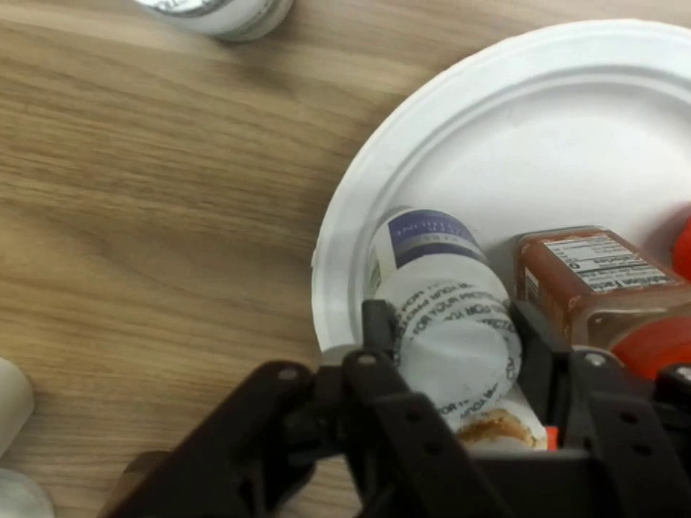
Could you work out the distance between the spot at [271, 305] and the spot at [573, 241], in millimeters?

About 138 mm.

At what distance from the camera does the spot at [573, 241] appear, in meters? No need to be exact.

About 0.22 m.

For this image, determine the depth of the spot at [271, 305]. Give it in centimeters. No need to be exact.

About 25 cm.

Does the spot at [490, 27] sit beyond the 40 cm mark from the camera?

No.

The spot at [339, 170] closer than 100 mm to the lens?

No.

